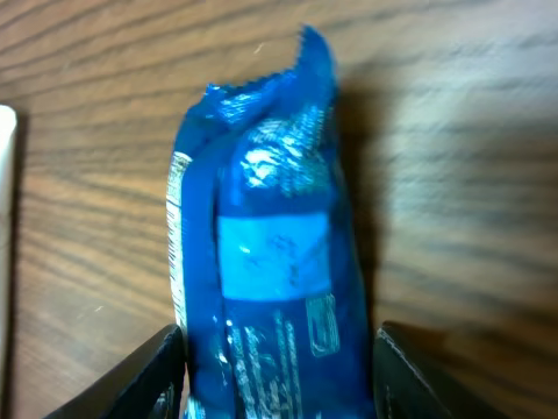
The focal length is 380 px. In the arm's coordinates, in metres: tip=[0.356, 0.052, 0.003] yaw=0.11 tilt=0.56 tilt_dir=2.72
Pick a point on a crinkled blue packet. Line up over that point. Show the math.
Crinkled blue packet: at (269, 296)
Spot straight below the gripper: (275, 346)
Offset right in the image ≈ 0.006 m
Offset up in the image ≈ 0.019 m
Image right, in the arm's axes = (cos(yaw), sin(yaw)) = (cos(0.11), sin(0.11)) = (0.994, 0.110)
Image up, in the arm's axes = (-sin(yaw), cos(yaw)) = (-0.110, 0.994)
Move = offset right × image right + offset up × image up = 0.006 × (0.994, 0.110) + 0.019 × (-0.110, 0.994) = (0.004, 0.020) m
Target = tip + move = (0.356, 0.052) + (0.004, 0.020) = (0.360, 0.072) m
Length of the move = √(0.004² + 0.020²) = 0.02040 m
Lined up already (within 0.02 m)? 0.02040 ≥ 0.02, so no
